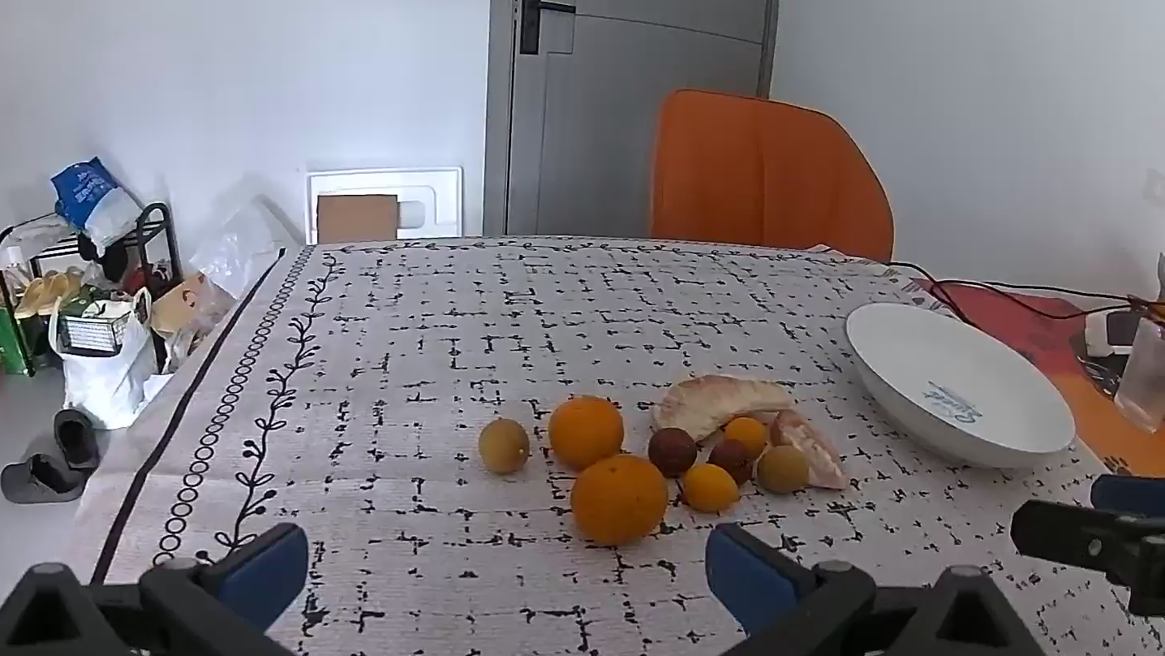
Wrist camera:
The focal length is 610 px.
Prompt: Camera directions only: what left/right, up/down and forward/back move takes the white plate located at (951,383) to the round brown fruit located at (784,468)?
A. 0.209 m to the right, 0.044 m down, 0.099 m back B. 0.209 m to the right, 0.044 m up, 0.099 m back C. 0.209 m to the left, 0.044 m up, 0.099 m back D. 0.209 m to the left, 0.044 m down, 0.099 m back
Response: D. 0.209 m to the left, 0.044 m down, 0.099 m back

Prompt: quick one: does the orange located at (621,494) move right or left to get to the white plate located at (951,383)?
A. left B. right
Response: B. right

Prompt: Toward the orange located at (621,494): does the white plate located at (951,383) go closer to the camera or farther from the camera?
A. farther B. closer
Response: B. closer

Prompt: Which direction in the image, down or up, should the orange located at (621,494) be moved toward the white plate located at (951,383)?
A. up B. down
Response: A. up

